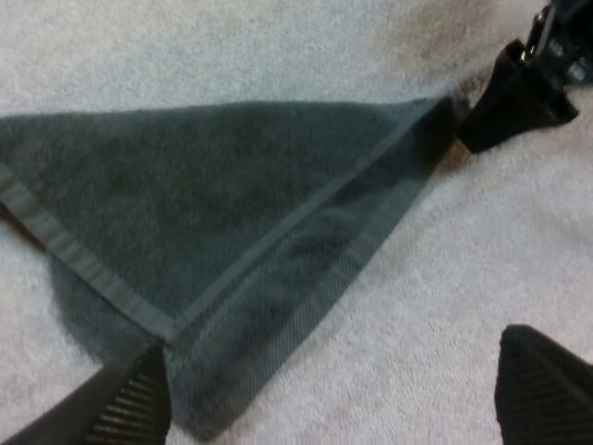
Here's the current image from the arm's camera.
By my estimate, the surface at 234,107 is 374 mm from the camera.
Straight-line distance, the surface at 234,107 to the surface at 409,21: 158 mm.
In this image, the depth of the surface at 29,253 is roughly 314 mm.
Of the surface at 192,353 and the surface at 409,21, the lower depth value goes to the surface at 192,353.
The distance between the lens and the surface at 90,101 is 355 mm.
In this image, the depth of the surface at 13,171 is roughly 329 mm.
In this image, the depth of the surface at 49,171 is roughly 332 mm.
